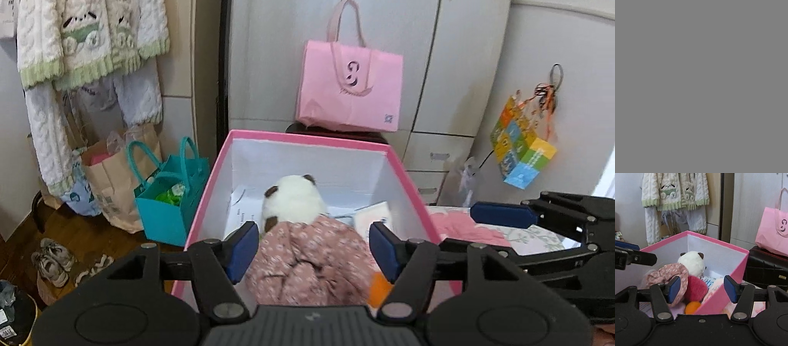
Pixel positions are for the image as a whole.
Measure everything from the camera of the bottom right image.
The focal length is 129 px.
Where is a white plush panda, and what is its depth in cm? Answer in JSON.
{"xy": [692, 261], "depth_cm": 30.4}
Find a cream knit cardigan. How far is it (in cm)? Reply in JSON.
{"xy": [674, 174], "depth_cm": 80.9}
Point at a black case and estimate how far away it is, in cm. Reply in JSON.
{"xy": [770, 268], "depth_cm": 68.3}
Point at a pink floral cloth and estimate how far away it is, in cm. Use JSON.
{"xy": [672, 270], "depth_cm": 24.5}
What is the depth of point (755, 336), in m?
0.04
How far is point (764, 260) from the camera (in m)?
0.71
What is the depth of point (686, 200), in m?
0.96
